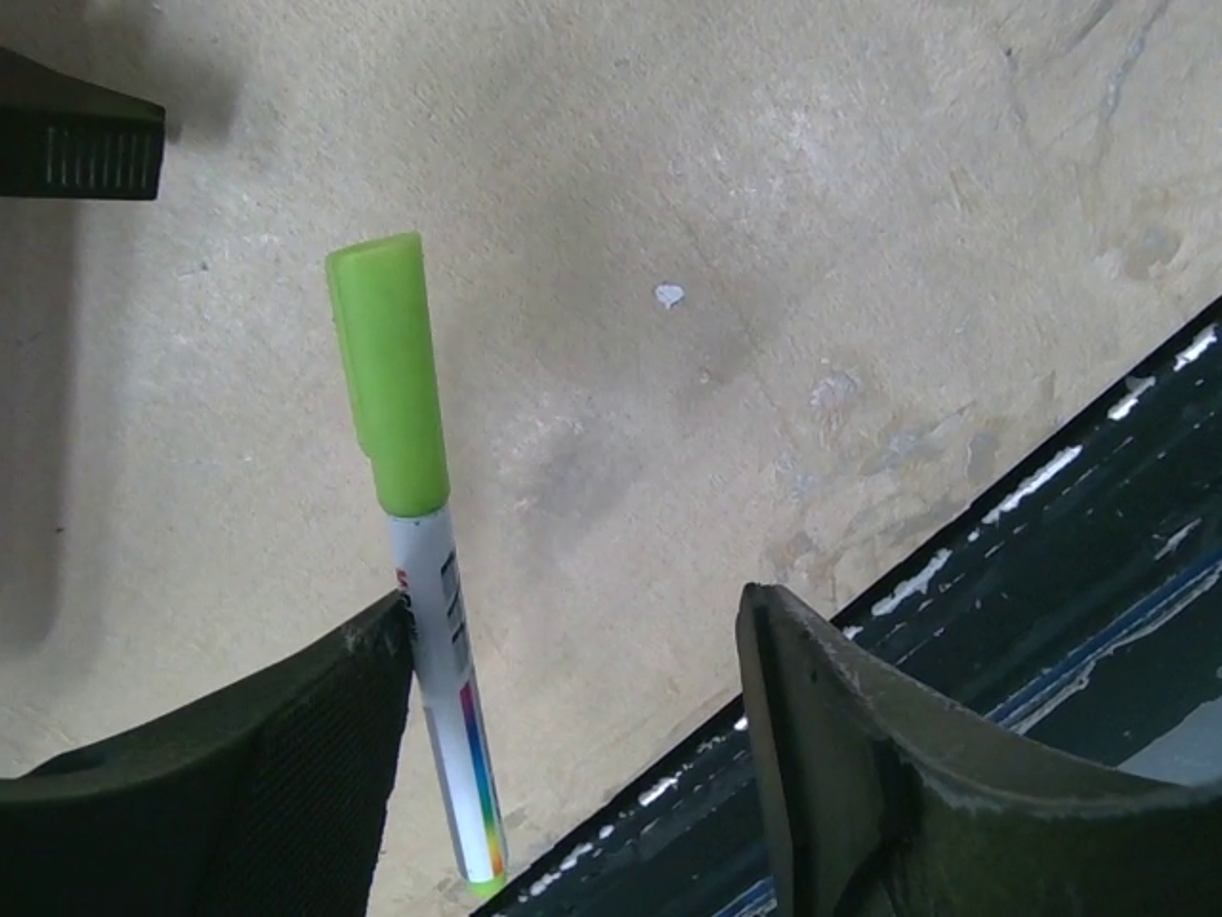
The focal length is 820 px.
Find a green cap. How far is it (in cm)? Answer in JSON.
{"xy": [375, 268], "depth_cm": 10.8}
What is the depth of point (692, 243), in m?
0.167
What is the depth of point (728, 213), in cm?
16.5
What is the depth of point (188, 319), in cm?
16.0
